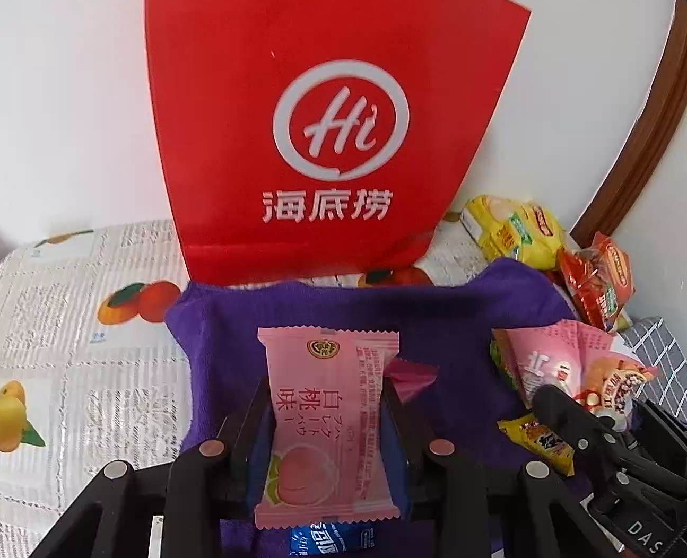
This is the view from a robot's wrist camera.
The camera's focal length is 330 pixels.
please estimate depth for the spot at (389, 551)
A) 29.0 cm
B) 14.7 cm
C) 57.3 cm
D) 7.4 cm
B

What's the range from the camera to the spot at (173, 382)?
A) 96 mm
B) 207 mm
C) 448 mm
B

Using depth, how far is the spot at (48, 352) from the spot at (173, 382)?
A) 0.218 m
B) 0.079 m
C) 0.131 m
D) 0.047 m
C

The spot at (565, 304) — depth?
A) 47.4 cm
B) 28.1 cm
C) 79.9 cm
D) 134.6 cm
B

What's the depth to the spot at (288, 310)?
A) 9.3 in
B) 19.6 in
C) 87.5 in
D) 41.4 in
A

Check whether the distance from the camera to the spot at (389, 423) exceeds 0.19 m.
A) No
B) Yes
A

